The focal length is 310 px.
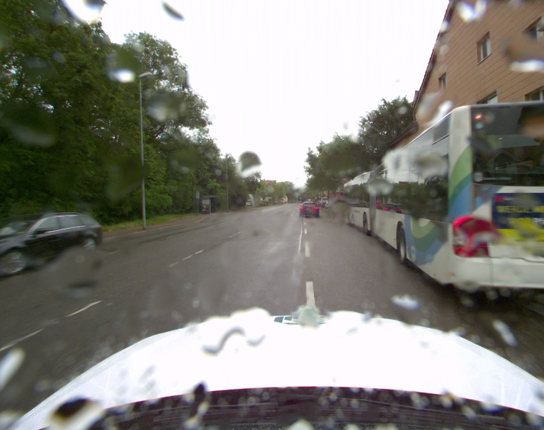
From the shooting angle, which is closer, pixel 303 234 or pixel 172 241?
pixel 172 241

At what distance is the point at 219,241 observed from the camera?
11579 mm

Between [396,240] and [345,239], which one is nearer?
[396,240]

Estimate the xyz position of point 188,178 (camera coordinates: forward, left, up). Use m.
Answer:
(35.07, 9.16, 4.02)

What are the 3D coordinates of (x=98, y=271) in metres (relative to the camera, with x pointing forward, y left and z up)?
(7.06, 3.71, -1.19)

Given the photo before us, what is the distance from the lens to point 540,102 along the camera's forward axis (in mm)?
3516

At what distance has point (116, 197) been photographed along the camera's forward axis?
26.5 meters

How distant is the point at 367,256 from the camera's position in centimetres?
811

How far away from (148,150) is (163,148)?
1209cm

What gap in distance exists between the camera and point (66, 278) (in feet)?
21.5

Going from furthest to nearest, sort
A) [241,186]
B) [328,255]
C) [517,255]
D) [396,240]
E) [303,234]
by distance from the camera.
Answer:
1. [241,186]
2. [303,234]
3. [328,255]
4. [396,240]
5. [517,255]

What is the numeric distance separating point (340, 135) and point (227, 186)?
33.5 meters

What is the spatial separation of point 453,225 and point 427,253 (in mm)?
1173

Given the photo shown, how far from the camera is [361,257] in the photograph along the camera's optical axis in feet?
25.6

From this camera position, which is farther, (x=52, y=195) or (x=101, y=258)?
(x=52, y=195)

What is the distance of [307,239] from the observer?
11746 mm

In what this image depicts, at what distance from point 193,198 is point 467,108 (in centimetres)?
4804

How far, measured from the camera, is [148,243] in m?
12.0

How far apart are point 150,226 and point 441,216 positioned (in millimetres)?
20157

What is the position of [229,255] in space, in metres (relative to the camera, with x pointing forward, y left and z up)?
(8.50, 1.12, -1.05)

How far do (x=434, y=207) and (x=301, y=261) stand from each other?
12.5 ft

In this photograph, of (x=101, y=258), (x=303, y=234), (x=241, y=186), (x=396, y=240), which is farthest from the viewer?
(x=241, y=186)

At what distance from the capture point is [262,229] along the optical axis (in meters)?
16.7
